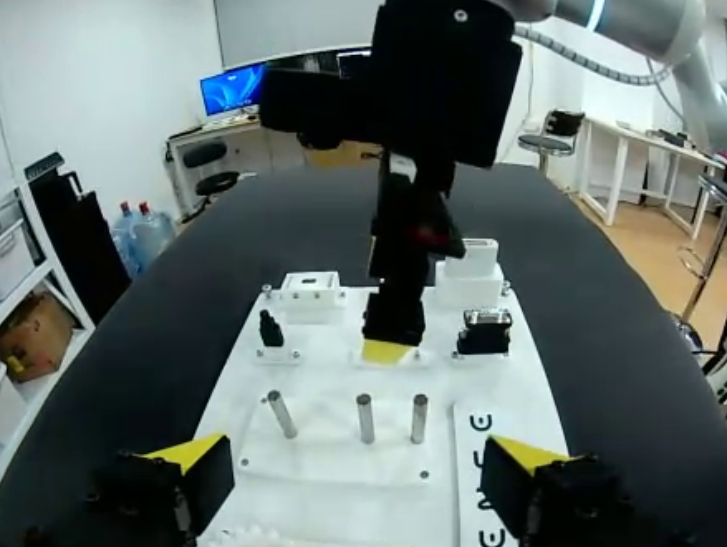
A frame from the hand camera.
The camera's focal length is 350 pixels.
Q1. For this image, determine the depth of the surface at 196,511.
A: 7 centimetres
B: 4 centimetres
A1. A

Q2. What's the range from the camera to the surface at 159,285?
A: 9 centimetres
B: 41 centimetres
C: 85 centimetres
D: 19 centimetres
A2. B

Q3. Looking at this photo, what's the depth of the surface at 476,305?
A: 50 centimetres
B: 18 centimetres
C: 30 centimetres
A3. C

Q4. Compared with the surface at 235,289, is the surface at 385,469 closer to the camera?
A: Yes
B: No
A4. A

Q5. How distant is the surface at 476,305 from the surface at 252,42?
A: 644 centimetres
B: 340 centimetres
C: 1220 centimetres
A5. B

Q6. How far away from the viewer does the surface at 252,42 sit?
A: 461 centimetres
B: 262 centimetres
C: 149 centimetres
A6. B

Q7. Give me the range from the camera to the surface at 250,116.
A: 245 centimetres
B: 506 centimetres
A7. A

